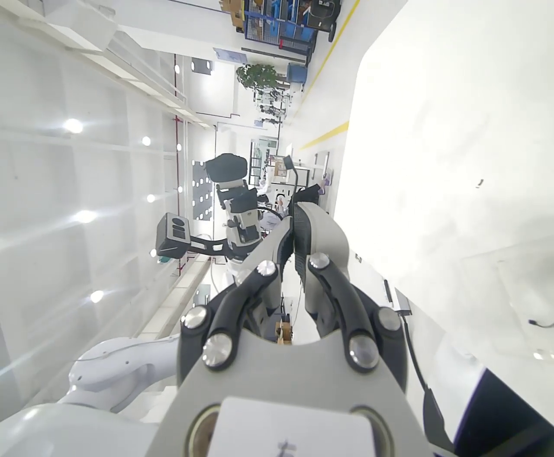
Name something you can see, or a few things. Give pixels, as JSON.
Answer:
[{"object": "zip tie", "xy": [295, 183]}]

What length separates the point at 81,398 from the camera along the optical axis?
35.1cm

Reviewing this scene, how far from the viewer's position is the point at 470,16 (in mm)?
277

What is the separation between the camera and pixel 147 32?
415.0 cm

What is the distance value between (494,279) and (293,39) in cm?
561.7

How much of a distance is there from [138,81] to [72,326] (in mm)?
5513

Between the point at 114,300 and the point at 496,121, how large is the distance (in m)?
6.576

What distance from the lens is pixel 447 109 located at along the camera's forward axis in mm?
304

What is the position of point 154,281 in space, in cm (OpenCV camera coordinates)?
(-413.0, 200.2, 572.1)

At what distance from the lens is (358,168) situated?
582mm

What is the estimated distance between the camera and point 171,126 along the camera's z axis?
21.541ft

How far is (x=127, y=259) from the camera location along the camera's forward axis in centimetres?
484.8

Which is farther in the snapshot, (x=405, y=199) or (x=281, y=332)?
(x=281, y=332)

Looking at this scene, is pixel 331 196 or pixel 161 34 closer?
pixel 331 196

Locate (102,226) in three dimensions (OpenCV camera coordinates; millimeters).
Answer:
(-4270, 276, 4306)

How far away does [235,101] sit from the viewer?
6.883 meters

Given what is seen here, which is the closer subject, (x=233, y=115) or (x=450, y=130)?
(x=450, y=130)

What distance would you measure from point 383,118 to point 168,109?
25.986ft
